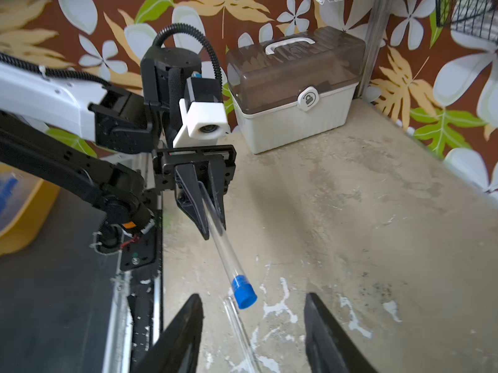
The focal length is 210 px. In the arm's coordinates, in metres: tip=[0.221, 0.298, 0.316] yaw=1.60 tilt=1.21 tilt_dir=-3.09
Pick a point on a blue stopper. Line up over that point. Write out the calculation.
Blue stopper: at (245, 297)
Spot straight below the gripper: (264, 367)
Error right in the picture ≈ -0.009 m
Error up in the picture ≈ 0.022 m
Picture right, in the arm's axes = (cos(yaw), sin(yaw)) = (cos(1.60), sin(1.60)) = (-0.029, 1.000)
Picture up, in the arm's axes = (-sin(yaw), cos(yaw)) = (-1.000, -0.029)
Move = error right × picture right + error up × picture up = -0.009 × (-0.029, 1.000) + 0.022 × (-1.000, -0.029) = (-0.022, -0.010) m
Goal = tip + move = (0.221, 0.298) + (-0.022, -0.010) = (0.199, 0.288) m
Distance to move = √((-0.022)² + (-0.010)²) = 0.024 m
Lined up already (within 0.02 m)? 0.024 ≥ 0.02, so no
